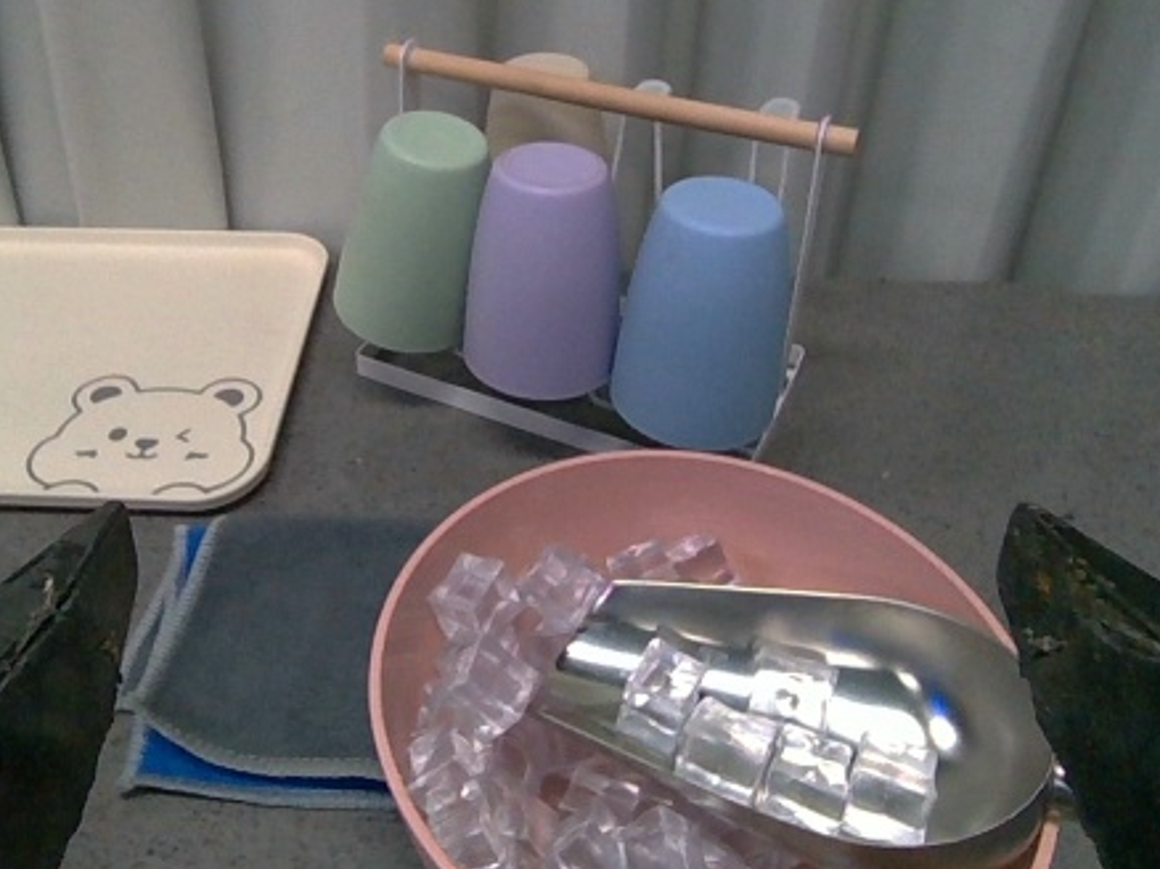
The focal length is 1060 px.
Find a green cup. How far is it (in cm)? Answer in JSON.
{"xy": [401, 274], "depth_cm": 52.0}
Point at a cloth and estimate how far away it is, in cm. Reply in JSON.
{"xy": [250, 650], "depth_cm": 43.0}
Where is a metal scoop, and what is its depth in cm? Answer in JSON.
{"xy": [920, 676], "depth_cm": 31.1}
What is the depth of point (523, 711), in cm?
33.7
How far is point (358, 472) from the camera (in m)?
0.547
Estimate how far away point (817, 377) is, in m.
0.620
